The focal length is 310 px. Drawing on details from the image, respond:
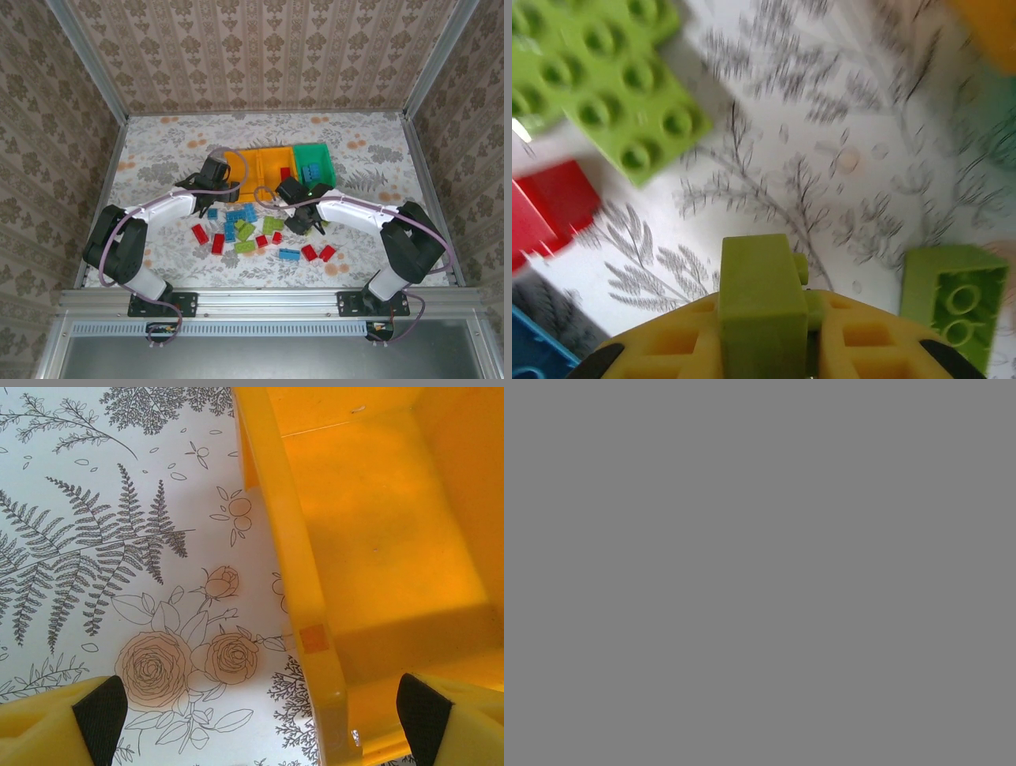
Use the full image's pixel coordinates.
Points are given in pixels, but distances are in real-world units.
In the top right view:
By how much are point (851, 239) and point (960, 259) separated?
1.73 inches

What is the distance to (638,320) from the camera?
0.129m

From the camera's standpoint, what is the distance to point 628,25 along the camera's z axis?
9.1 cm

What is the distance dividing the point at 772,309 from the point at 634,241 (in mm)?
74

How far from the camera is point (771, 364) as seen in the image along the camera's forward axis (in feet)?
0.234

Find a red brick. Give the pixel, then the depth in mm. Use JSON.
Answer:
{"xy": [547, 205], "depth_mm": 86}

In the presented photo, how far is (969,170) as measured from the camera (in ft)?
0.428

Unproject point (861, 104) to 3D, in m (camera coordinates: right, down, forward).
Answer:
(0.036, -0.032, 0.117)

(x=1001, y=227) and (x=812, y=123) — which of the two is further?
(x=1001, y=227)

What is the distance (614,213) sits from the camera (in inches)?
4.56

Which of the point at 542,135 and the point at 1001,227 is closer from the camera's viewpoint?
the point at 542,135

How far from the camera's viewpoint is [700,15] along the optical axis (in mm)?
102

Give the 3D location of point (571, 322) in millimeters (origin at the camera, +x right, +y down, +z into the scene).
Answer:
(-81, 55, 126)

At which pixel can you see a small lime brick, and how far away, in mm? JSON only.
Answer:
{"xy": [760, 300], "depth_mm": 71}

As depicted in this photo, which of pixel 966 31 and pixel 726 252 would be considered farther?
pixel 966 31

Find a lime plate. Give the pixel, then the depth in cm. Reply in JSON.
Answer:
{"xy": [614, 87], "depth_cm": 8.8}

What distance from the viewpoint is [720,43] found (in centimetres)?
10.5

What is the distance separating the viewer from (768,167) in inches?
4.68

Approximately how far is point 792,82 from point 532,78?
8.3 cm

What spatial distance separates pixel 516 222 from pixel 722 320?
6.4 centimetres
